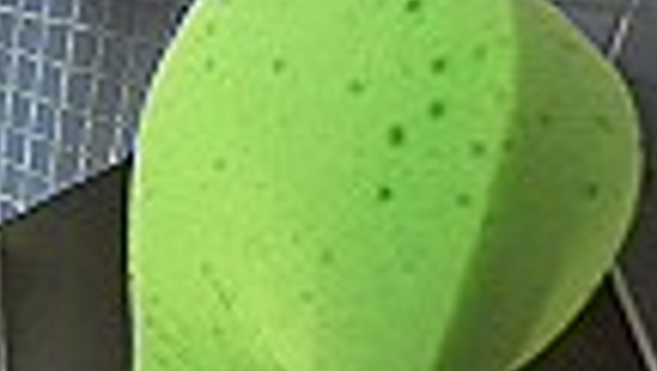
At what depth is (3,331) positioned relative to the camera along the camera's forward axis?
388 millimetres

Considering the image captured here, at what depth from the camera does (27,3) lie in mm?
663

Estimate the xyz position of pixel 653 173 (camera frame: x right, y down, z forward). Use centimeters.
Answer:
(24.6, -0.9, 43.9)

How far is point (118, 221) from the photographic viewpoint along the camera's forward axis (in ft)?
1.141

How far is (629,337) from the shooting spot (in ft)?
0.669

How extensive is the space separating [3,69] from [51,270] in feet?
1.538

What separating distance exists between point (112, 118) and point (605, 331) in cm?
56.6

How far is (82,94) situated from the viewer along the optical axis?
0.639 meters

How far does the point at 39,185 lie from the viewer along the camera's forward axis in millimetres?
690

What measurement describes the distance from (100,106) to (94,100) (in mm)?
13

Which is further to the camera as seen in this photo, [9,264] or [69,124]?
[69,124]

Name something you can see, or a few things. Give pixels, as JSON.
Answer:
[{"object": "folded sponge", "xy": [374, 167]}]

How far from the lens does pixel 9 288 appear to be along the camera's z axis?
1.285 feet

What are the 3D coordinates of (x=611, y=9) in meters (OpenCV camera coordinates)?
(0.214, -0.135, 0.435)

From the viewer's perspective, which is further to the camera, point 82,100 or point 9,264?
point 82,100

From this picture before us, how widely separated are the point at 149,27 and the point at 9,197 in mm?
354

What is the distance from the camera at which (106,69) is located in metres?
0.615
